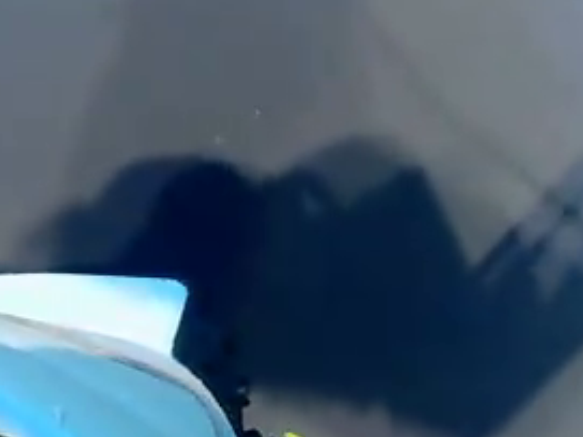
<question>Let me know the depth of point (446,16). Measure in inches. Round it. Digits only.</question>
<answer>9</answer>
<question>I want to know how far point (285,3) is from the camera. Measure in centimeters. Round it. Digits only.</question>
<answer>22</answer>
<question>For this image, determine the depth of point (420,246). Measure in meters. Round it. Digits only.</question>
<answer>0.22</answer>
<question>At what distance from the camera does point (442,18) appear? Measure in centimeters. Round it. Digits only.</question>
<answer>23</answer>
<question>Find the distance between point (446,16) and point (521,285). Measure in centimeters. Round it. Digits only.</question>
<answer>16</answer>
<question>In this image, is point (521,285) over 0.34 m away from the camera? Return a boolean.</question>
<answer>False</answer>
